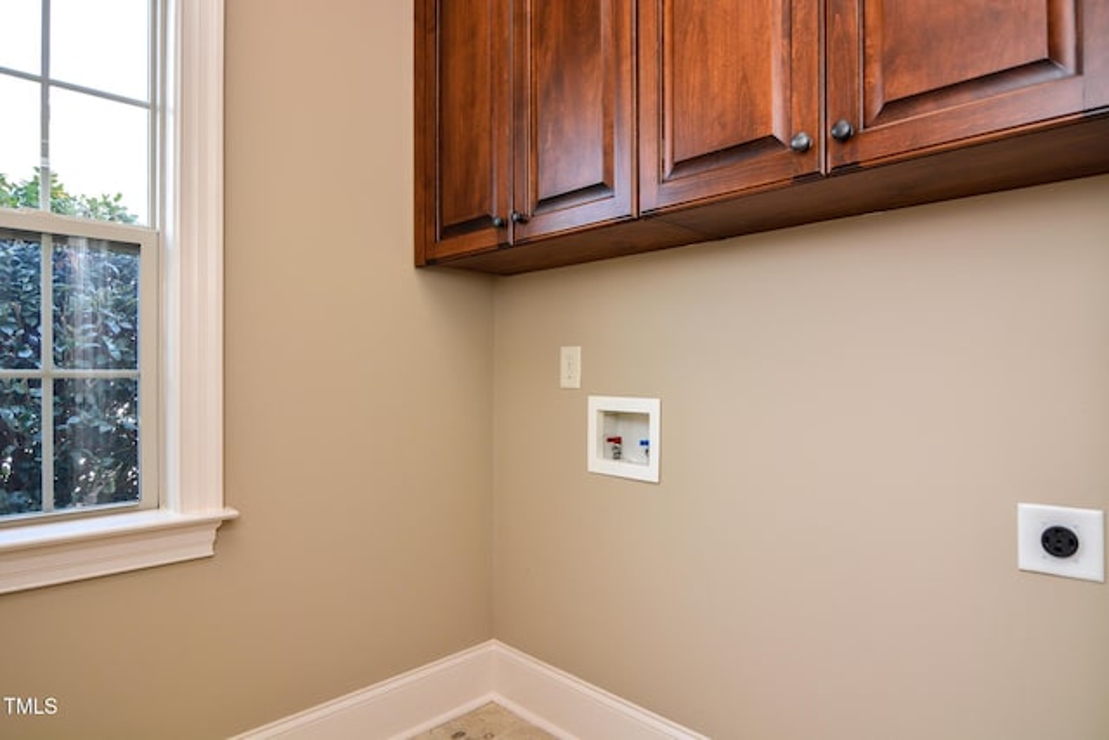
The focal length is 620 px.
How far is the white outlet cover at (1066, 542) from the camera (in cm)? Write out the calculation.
Edge pixels: (1016, 542), (1104, 542)
True span ≈ 16.2 cm
Span in pixels = 1104 − 1016 = 88 px
Depth = focal length × true span ÷ span in pixels = 620 × 16.2 ÷ 88 = 114.1 cm
